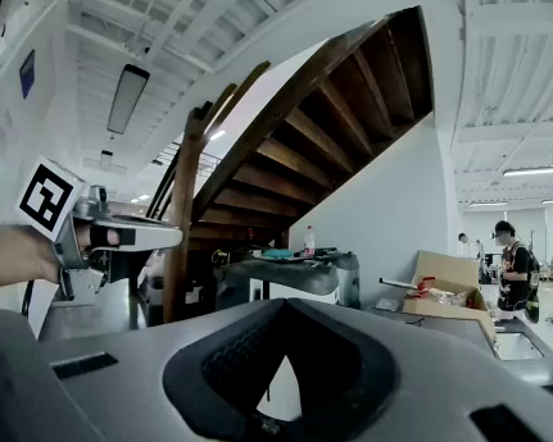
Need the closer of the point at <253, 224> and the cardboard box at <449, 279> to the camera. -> cardboard box at <449, 279>
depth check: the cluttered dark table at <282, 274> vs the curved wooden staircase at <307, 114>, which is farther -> curved wooden staircase
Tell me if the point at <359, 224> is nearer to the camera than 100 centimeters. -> no
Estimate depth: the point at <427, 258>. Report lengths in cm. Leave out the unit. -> 147.5
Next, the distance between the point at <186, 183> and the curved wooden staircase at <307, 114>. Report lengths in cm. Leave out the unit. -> 111.8
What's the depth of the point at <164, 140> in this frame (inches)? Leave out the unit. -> 89.1
